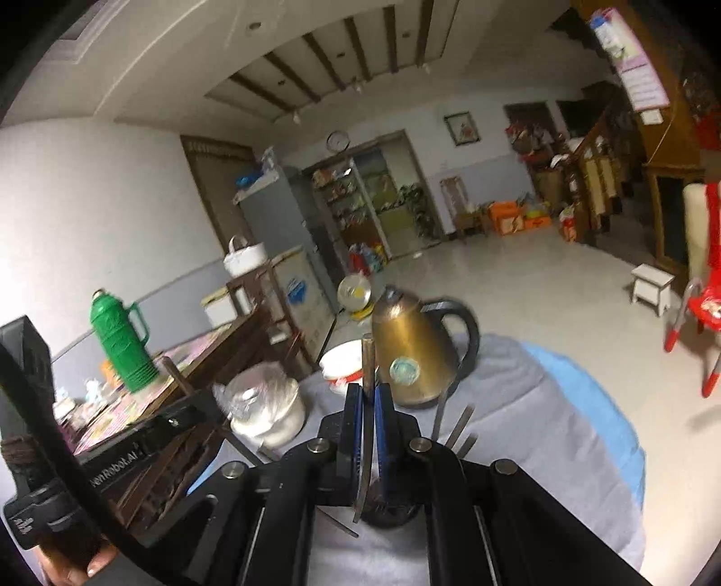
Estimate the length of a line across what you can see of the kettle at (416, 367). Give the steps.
Physical span ≈ 20.2 cm
Endpoints: (408, 406), (432, 299)
Apparent span = √((432 − 408)² + (406 − 299)²) = 110 px
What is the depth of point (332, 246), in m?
3.434
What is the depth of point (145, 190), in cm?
146.4
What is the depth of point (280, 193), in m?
2.616
